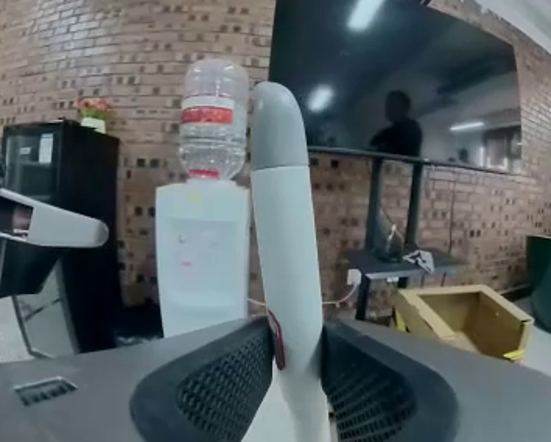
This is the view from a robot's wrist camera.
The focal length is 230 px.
Q1. How far away does the point at (338, 263) sit from the point where this was shot (feet)?
A1. 4.4 feet

Q2. How far is the point at (372, 175) located from the point at (506, 91) (feet)?
A2. 2.9 feet

Q3. the depth at the point at (385, 207) (feet)?
A3. 4.2 feet

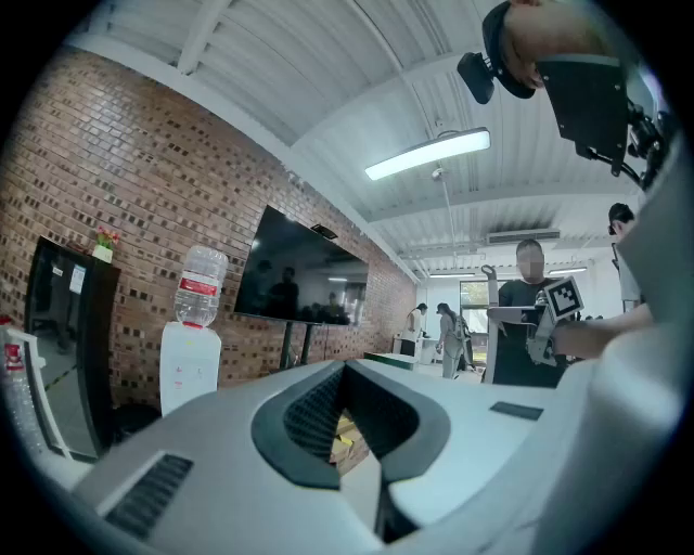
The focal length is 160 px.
Q4. How far away does the point at (433, 190) sit from the point where this was shot (feet)?
A4. 7.1 feet

Q5. How far is the point at (273, 260) located from the point at (297, 141) (feet)?
A5. 4.9 feet

Q6. the depth at the point at (297, 141) (feet)?
A6. 5.0 feet

